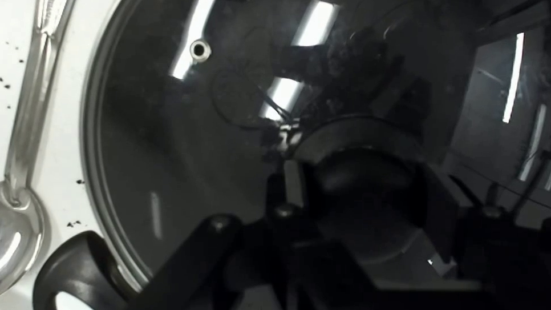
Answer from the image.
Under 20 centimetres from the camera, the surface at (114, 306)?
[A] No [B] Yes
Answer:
A
